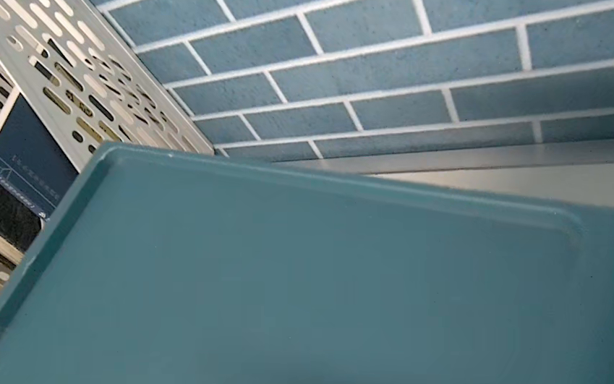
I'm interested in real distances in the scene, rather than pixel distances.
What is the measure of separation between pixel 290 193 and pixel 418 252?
4.3 cm

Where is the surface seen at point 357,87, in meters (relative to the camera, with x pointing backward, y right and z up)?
(-0.438, 0.045, 0.079)

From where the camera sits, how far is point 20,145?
40.6cm

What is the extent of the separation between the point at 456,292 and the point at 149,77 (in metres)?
0.50

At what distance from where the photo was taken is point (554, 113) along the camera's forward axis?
37.8 centimetres

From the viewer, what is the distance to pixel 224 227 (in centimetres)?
13.8

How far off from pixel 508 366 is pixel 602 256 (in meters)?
0.03

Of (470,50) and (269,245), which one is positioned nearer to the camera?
(269,245)

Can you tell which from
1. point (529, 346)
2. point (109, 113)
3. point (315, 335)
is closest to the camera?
point (529, 346)

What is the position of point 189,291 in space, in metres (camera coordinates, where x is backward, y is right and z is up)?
(-0.129, -0.031, -0.025)

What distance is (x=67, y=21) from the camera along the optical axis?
1.537 feet

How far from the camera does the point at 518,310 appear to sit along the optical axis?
0.09 meters

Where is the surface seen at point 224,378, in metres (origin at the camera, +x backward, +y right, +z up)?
(-0.107, -0.019, -0.040)

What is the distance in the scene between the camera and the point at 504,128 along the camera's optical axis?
0.41m

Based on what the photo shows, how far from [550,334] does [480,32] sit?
0.30 meters

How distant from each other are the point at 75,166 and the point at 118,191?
30.6 centimetres

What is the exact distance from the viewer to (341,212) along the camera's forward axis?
0.399 ft

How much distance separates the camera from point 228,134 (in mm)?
572

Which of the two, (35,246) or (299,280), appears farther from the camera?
(35,246)

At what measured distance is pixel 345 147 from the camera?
0.51 m

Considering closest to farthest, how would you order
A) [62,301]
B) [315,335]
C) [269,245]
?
1. [315,335]
2. [269,245]
3. [62,301]

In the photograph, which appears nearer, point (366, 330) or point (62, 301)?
point (366, 330)

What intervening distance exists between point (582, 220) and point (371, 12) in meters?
0.31
